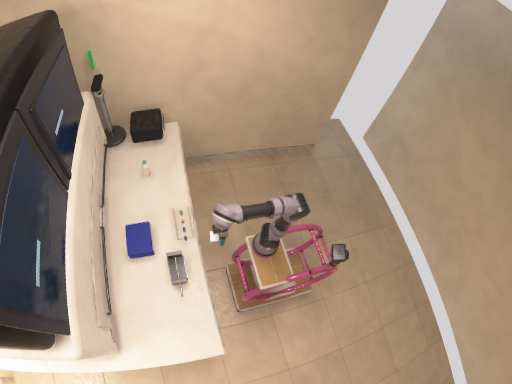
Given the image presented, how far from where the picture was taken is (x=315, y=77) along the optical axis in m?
2.562

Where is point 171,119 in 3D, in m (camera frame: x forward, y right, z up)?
(2.533, -0.862, 0.739)

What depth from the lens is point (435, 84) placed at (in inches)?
100.60

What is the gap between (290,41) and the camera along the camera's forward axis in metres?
2.104

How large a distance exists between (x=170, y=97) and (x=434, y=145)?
3.123 m

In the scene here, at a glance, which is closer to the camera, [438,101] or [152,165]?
[152,165]

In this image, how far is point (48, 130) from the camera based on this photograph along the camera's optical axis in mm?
936

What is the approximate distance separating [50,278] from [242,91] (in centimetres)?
227.5

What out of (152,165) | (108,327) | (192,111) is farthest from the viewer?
(192,111)

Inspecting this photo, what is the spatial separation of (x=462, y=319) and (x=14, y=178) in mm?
4344

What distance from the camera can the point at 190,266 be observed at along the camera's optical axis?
1782 millimetres

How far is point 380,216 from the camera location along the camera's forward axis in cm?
335.0

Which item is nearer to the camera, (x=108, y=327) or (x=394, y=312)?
(x=108, y=327)

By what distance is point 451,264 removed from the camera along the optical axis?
2.682 metres

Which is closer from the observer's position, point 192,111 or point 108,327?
point 108,327

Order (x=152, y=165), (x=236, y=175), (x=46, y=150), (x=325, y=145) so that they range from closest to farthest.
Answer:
(x=46, y=150) < (x=152, y=165) < (x=236, y=175) < (x=325, y=145)

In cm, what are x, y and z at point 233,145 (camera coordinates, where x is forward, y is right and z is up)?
(319.1, -27.5, 56.9)

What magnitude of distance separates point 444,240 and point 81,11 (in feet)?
14.561

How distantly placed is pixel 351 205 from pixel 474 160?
5.614 ft

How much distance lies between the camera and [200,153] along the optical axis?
3139mm

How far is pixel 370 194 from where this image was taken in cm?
351.9

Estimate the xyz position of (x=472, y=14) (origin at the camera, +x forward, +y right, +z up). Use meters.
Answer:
(1.727, 2.380, 1.951)

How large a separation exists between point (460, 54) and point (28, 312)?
12.942 ft
